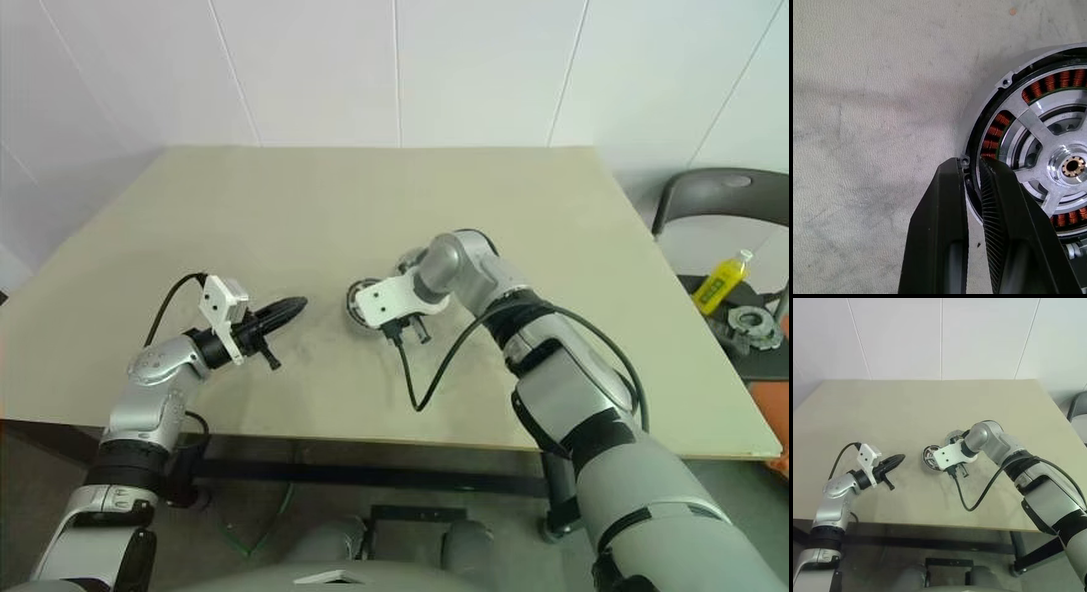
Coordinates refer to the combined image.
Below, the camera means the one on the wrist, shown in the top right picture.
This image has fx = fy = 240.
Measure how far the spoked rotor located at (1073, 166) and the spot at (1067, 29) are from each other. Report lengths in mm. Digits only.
87

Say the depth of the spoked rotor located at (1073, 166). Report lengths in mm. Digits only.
110

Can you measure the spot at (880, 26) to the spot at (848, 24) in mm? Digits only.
14

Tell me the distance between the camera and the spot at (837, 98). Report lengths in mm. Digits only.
110

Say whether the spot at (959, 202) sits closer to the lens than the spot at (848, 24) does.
yes

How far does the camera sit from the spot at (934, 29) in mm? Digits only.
119

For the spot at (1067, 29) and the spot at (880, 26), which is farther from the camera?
spot at (1067, 29)

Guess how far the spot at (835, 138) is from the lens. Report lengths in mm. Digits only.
112

